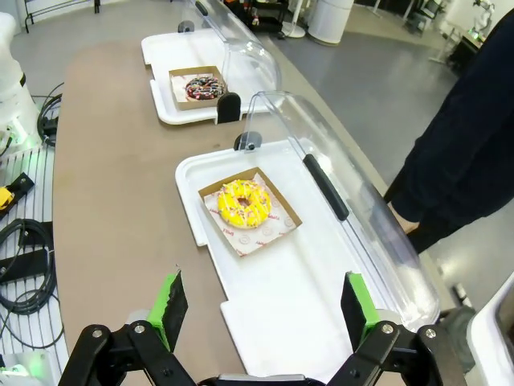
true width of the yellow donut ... 3.5 in
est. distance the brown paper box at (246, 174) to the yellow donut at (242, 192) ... 1.8 in
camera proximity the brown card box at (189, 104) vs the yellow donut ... the yellow donut
